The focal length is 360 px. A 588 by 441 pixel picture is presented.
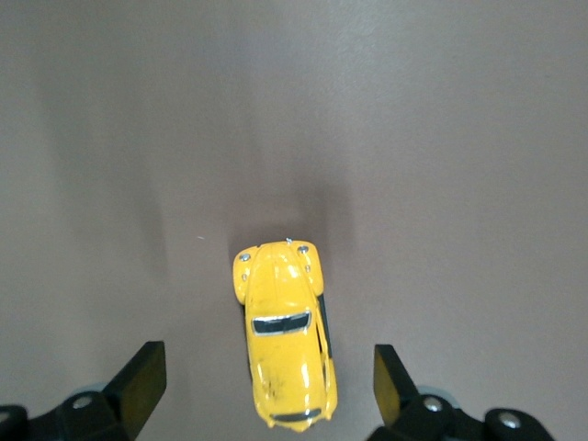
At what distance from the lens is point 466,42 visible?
0.19 meters

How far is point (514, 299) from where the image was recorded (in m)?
0.20

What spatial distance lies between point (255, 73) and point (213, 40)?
30 millimetres

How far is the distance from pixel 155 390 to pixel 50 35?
197mm

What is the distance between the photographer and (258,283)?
6.77 inches

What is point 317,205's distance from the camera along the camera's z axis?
0.20 metres

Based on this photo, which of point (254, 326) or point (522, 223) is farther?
point (522, 223)

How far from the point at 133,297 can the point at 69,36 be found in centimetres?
15.1

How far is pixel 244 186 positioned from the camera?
20.1 centimetres

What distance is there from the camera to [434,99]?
0.20m

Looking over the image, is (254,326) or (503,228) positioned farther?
(503,228)

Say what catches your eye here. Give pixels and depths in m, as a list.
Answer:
- car (283, 346): 0.167 m

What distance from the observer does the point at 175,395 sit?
0.693ft

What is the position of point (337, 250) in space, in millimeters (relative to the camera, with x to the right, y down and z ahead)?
(24, 16, 203)

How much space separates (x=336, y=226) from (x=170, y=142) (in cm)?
10.5

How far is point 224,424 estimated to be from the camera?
0.696ft

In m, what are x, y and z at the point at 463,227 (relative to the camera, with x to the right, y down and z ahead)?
(0.095, 0.003, 0.201)
